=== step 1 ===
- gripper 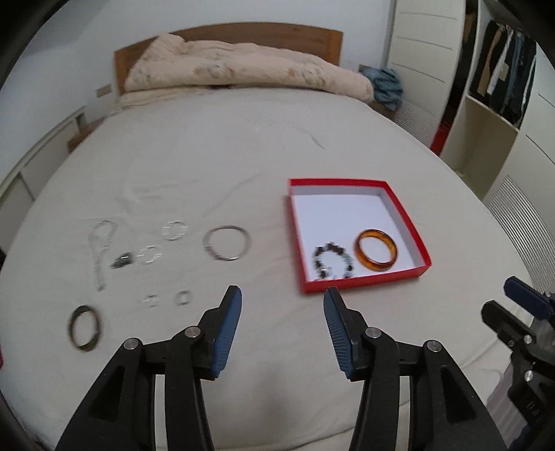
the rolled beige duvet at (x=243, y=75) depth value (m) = 0.942
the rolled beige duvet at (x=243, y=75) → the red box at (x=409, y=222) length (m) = 1.169
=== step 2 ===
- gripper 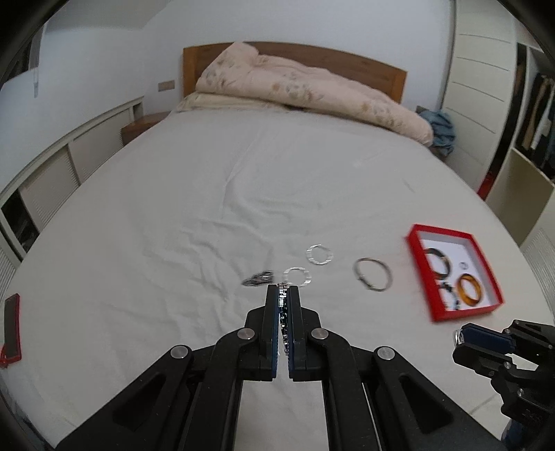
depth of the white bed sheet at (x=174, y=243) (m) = 0.337
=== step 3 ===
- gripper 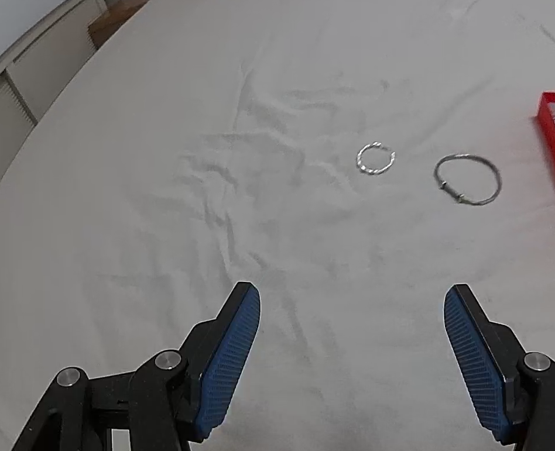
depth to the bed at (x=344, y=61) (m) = 0.489
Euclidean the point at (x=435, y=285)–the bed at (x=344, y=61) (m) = 0.370
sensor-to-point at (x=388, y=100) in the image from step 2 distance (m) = 1.134
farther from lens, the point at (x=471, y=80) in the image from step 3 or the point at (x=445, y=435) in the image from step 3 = point at (x=471, y=80) in the image from step 3
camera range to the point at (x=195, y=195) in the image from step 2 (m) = 0.442
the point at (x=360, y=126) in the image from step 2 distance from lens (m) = 1.067
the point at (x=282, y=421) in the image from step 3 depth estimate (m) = 0.238
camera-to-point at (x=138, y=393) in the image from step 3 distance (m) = 0.073
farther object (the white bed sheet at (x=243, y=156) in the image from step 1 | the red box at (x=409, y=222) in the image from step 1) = white bed sheet
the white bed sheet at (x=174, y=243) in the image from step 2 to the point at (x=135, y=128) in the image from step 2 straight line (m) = 1.525
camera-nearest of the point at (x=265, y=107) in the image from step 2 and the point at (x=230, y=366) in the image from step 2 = point at (x=230, y=366) in the image from step 2
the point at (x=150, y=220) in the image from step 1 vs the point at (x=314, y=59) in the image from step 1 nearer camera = point at (x=150, y=220) in the image from step 1
